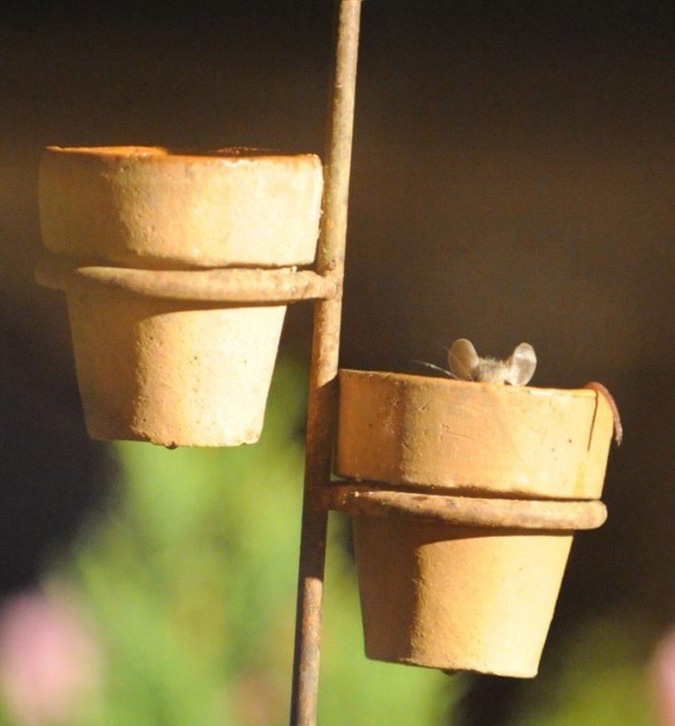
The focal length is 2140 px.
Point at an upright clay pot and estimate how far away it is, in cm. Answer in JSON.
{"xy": [454, 560], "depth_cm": 72.8}
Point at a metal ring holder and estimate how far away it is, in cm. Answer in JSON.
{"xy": [191, 282], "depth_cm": 69.6}
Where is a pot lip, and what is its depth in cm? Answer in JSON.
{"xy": [179, 153], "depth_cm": 75.5}
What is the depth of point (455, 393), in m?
0.708
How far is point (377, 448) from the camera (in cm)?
72.2
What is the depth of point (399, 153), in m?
1.076
